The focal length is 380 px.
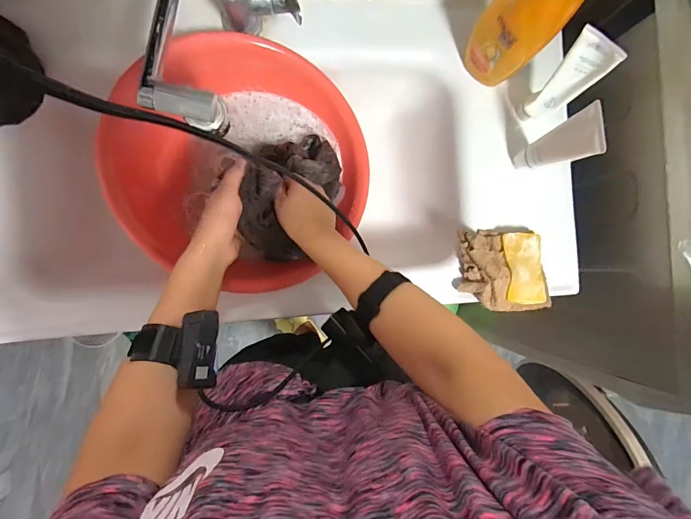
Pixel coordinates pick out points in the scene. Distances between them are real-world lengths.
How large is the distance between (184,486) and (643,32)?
0.778 meters

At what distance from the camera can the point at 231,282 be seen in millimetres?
567

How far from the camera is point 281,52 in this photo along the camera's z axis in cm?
55.7

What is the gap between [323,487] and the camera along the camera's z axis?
0.892 feet

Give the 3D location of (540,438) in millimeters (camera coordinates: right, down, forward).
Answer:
(127, 117, 245)

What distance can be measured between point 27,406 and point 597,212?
1398 mm

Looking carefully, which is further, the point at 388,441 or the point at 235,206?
the point at 235,206

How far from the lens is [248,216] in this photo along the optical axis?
44.7cm

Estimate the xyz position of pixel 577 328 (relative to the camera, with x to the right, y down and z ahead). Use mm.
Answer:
(465, 138, 755)

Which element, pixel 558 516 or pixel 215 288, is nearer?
pixel 558 516

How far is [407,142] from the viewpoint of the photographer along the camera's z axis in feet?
2.107

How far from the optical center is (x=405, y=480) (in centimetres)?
24.8

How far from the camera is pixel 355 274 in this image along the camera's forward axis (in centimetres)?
40.6

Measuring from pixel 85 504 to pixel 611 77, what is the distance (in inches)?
32.36

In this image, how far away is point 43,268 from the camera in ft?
1.788

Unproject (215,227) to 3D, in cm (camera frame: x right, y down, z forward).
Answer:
(-14.2, -3.4, 41.0)

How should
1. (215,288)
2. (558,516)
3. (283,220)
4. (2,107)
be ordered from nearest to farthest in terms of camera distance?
(558,516) < (215,288) < (283,220) < (2,107)

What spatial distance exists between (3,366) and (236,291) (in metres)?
0.798

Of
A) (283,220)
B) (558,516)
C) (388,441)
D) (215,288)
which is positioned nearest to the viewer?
(558,516)

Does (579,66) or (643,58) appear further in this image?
(643,58)

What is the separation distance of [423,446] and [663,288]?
0.474 metres

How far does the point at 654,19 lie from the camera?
52.0 centimetres

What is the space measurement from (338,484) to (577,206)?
2.076 feet
